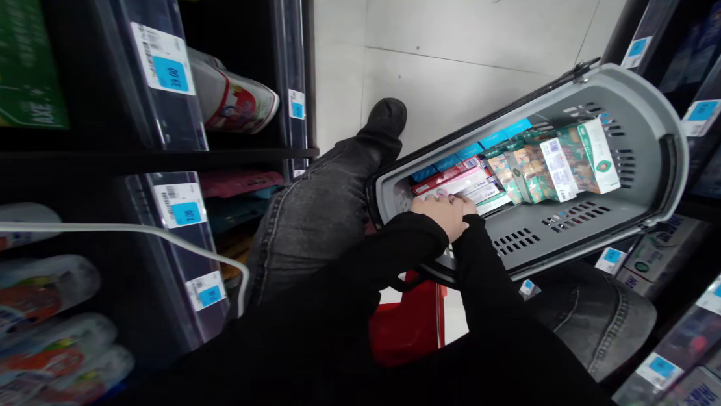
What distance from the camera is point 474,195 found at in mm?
503

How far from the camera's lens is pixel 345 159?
0.348m

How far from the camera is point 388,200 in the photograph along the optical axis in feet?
1.128

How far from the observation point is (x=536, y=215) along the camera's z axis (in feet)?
1.372

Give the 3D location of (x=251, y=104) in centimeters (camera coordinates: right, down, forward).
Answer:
(-20.1, -25.6, 48.8)

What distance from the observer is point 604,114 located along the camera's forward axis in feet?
0.777

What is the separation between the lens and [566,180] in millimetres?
347

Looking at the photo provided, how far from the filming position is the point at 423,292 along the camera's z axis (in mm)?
413

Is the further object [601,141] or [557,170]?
[557,170]

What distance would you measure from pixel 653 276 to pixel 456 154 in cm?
53.6

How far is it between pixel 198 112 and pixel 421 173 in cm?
36.5

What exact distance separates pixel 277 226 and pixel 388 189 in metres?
0.161

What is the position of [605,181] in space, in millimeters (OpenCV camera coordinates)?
(471, -54, 281)

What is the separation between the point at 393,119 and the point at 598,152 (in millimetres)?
476

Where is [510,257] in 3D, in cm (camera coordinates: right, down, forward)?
(30.4, 15.4, 37.0)

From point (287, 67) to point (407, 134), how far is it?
0.329 metres

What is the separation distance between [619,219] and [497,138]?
319 millimetres

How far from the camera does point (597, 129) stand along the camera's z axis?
0.825ft

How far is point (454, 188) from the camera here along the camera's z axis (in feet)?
1.494
